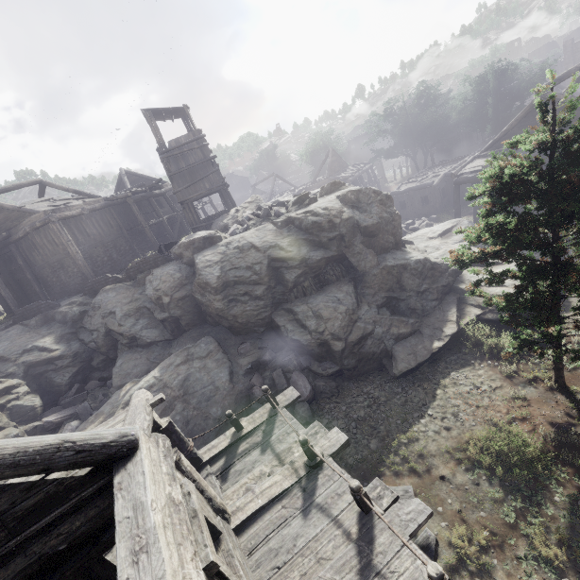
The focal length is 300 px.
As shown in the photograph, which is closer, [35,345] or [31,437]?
[31,437]

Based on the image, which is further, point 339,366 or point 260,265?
point 260,265

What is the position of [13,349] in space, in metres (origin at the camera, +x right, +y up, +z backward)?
(-15.14, -3.23, -16.45)

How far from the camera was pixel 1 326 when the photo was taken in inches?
807

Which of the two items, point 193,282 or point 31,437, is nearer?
point 31,437

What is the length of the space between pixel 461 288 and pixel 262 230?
9.53m

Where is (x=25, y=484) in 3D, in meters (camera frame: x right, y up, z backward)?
(-3.17, -2.32, -3.58)

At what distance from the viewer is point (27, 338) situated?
17315 mm

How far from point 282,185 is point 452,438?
61.1 metres

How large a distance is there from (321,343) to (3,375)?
16.5 metres

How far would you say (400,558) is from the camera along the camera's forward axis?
453 centimetres

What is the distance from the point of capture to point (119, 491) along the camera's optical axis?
354 centimetres

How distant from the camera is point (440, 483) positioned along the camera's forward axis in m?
7.81

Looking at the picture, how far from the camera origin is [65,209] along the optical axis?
832 inches

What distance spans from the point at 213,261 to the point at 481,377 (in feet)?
38.1

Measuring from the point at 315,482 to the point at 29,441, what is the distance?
489 cm

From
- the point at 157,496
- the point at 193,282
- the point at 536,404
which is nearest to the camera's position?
the point at 157,496

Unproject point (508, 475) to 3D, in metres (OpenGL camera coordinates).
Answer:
(5.41, -4.59, -7.49)

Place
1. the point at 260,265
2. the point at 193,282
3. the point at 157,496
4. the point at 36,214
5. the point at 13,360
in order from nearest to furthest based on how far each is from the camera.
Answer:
the point at 157,496 < the point at 260,265 < the point at 193,282 < the point at 13,360 < the point at 36,214

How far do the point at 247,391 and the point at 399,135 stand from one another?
142ft

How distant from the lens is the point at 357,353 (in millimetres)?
12158

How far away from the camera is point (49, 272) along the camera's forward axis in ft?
71.8

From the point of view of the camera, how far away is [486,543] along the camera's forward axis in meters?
6.47
